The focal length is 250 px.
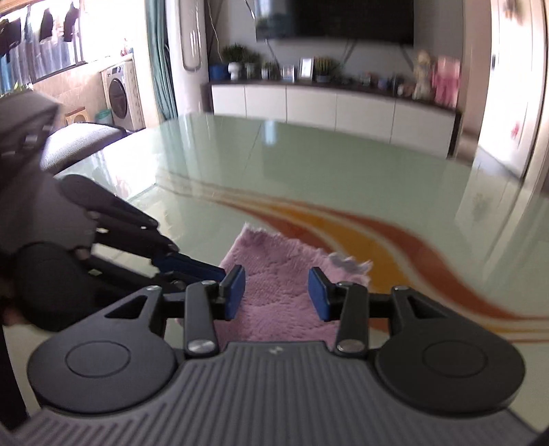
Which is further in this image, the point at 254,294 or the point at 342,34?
the point at 342,34

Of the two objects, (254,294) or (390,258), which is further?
(390,258)

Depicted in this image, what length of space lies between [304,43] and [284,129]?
5.098ft

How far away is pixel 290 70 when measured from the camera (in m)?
1.82

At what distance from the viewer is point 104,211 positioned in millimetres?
146

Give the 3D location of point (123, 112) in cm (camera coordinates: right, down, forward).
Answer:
(-174.1, -111.4, 235.4)

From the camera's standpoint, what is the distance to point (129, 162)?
471mm

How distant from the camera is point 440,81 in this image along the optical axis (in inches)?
46.88

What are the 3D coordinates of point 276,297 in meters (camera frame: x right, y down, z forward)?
(0.000, 0.068, 0.190)

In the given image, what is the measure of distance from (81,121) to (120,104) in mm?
632

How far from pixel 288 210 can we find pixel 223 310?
223 mm

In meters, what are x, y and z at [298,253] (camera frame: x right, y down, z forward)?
(0.019, 0.036, 0.210)

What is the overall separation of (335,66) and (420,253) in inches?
72.05

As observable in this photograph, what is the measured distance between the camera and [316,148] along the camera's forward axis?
475 mm

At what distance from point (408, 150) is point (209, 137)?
439mm

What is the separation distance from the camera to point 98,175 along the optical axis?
1.424 ft

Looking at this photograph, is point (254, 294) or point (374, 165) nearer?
point (254, 294)

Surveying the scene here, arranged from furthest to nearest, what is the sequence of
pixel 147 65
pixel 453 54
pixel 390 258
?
pixel 147 65 → pixel 453 54 → pixel 390 258

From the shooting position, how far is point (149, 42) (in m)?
1.73

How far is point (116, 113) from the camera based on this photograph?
96.84 inches

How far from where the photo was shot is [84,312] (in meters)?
0.09

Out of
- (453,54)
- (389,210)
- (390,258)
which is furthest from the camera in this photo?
(453,54)

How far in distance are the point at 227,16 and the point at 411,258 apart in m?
2.45
